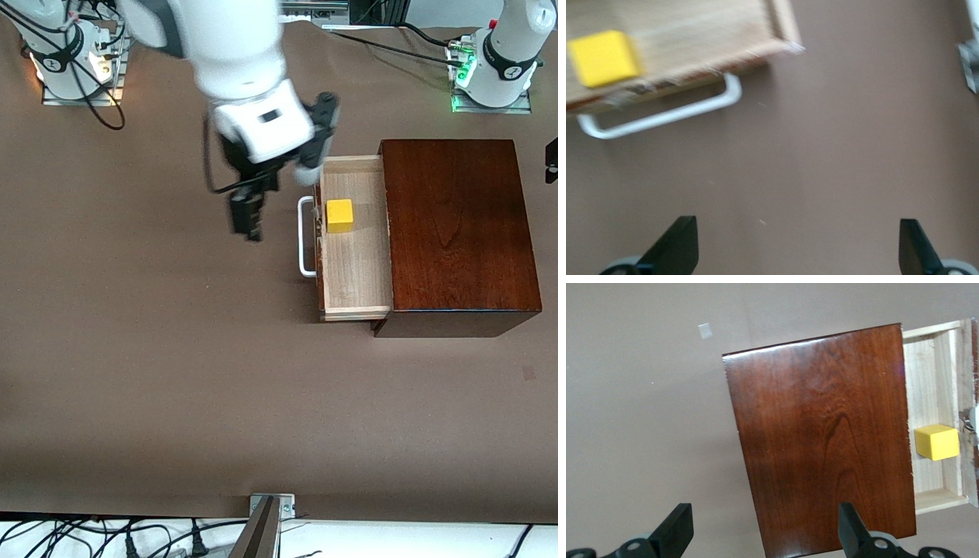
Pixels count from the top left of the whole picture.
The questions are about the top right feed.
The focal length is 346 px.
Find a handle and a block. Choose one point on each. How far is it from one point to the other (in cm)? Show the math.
Handle: at (662, 116), depth ≈ 40.0 cm
Block: at (601, 57), depth ≈ 34.8 cm
Difference in the image plane ≈ 7.4 cm
Depth difference = 40.0 - 34.8 = 5.2 cm
Straight-line distance = sqrt(difference in the image plane^2 + depth difference^2) = sqrt(7.4^2 + 5.2^2) = 9.0 cm
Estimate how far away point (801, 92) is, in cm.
57.2
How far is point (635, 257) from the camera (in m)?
0.52
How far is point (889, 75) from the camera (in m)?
0.61
